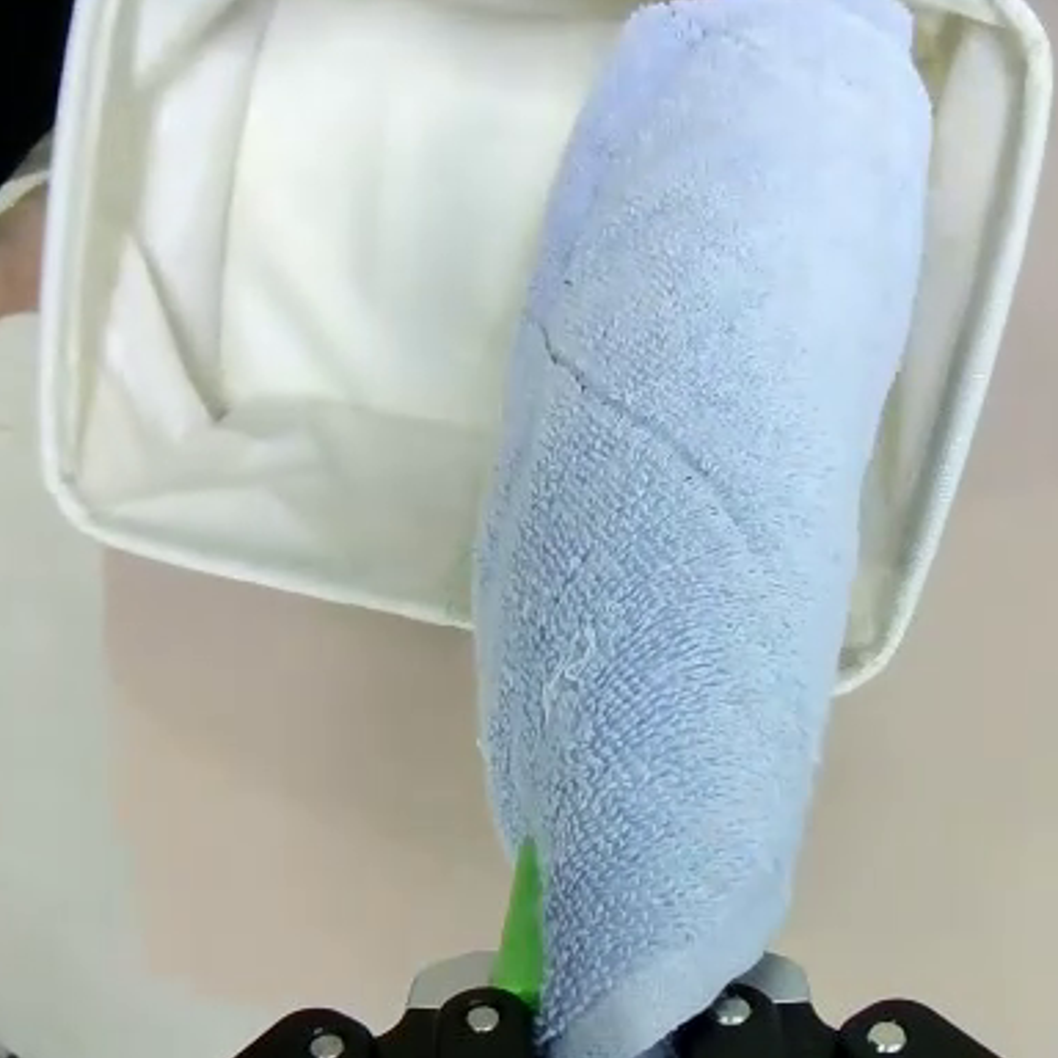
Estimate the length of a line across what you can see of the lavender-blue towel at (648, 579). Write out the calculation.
Physical size ≈ 5.7 cm
Edge pixels: (484, 545), (845, 622)
Size in the image = √((845 - 484)² + (622 - 545)²) = 369 px
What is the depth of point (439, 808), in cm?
49.8
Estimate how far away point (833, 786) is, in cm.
48.0
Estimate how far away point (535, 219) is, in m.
0.361
